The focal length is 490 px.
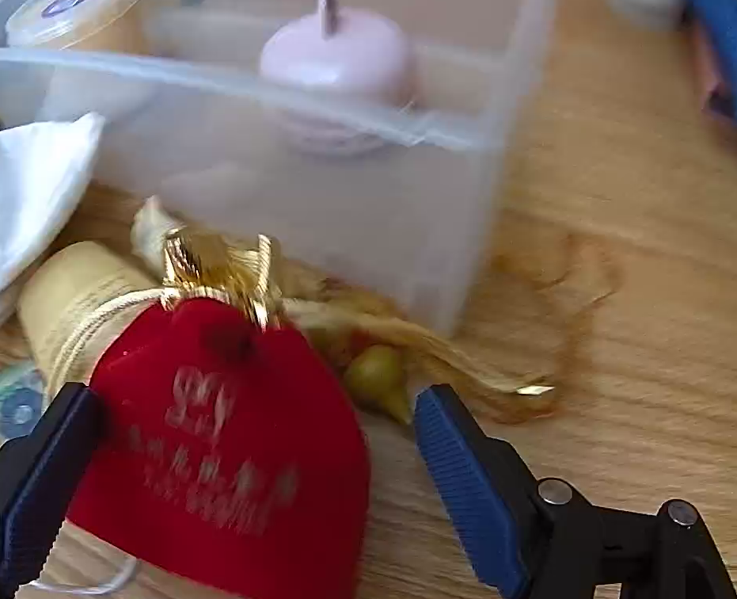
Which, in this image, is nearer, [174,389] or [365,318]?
[174,389]

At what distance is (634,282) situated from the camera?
0.514 ft

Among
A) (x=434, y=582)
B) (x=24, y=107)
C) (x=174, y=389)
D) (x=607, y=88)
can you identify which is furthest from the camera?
(x=607, y=88)

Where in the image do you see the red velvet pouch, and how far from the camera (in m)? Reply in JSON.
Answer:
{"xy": [240, 454], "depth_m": 0.091}

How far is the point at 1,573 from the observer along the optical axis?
4.8 cm

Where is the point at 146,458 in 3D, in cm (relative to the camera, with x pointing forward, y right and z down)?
(8.9, -4.4, 3.3)

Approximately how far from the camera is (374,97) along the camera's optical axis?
0.161 metres

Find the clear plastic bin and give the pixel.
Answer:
(461, 185)

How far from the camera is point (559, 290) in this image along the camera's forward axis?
15.6cm

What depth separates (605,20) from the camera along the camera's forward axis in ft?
0.829

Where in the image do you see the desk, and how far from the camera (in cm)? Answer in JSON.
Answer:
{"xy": [659, 375], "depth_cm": 13.9}

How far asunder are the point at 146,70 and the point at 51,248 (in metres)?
0.090

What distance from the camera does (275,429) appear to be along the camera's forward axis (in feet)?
0.309

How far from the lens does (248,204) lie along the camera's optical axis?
146 mm

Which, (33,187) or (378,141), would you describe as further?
(33,187)

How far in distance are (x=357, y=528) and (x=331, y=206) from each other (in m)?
0.080

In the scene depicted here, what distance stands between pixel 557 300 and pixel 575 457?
0.051 meters

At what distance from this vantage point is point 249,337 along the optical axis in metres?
0.099

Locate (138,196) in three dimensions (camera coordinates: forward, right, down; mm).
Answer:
(181, -93, -42)

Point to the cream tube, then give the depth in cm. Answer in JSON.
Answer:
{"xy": [81, 295], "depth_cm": 12.7}

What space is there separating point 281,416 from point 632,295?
0.418 ft
